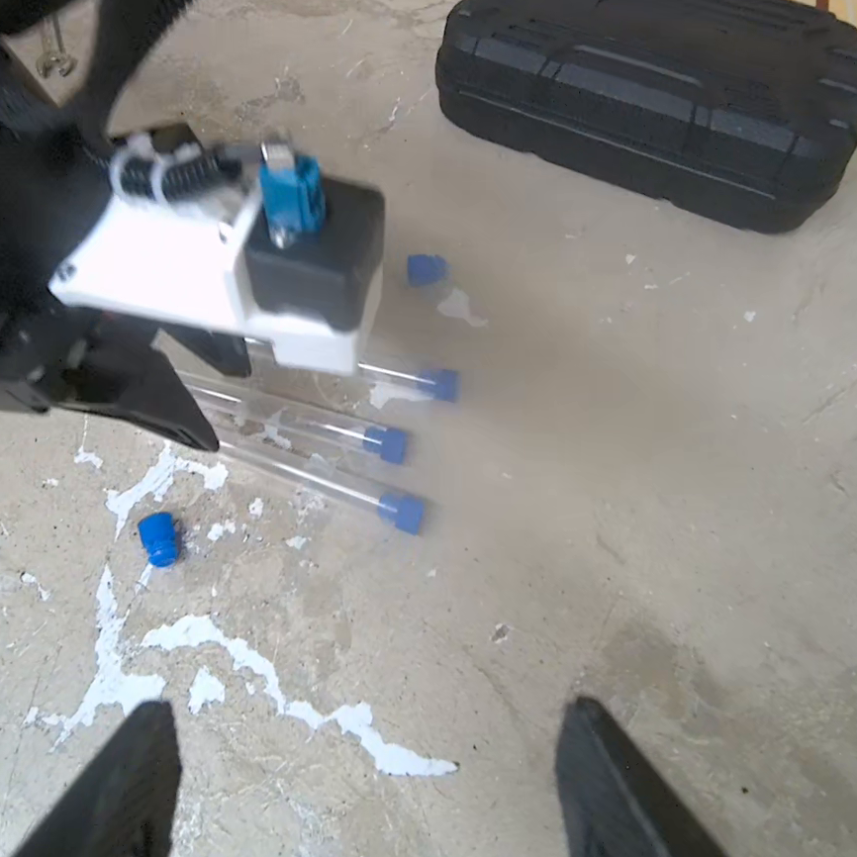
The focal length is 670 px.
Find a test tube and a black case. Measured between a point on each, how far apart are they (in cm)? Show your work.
Test tube: at (397, 507), depth ~ 32.0 cm
Black case: at (680, 86), depth ~ 38.1 cm
Gap in the image plane ~ 26.9 cm
Depth gap = 38.1 - 32.0 = 6.1 cm
Total distance = sqrt(gap in the image plane**2 + depth gap**2) = sqrt(26.9**2 + 6.1**2) = 27.6 cm
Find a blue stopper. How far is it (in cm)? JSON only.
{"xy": [159, 527], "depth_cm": 31.0}
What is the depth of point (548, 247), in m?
0.409
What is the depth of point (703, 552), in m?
0.308
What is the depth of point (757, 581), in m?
0.300
